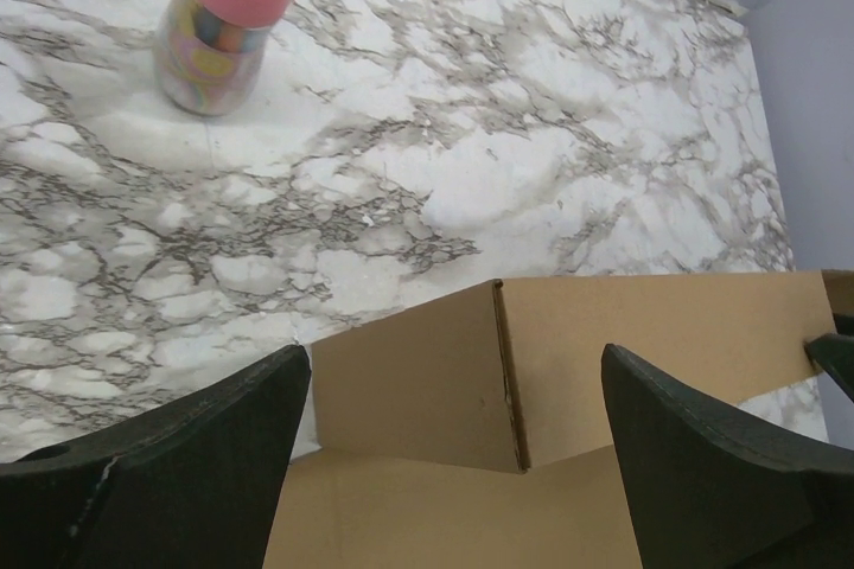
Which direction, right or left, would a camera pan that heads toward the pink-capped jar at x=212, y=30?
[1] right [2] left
2

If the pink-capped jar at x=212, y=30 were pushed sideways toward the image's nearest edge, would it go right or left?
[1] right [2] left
2

